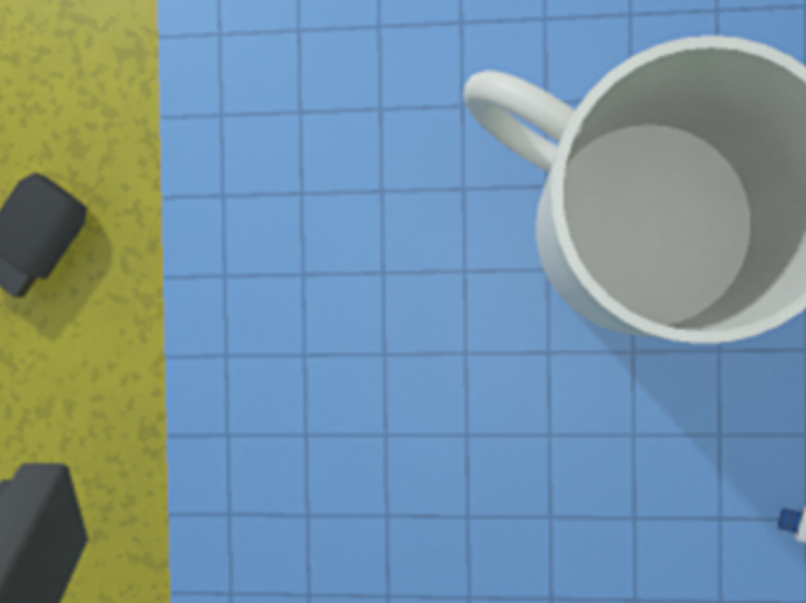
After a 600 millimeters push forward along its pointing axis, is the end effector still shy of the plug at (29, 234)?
No.
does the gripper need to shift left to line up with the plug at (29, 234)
Yes.
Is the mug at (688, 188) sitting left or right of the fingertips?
That's right.
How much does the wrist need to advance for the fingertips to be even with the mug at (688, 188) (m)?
About 0.227 meters.
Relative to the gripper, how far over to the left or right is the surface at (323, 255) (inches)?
My estimate is 1.9 inches left.
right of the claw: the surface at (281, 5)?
No.
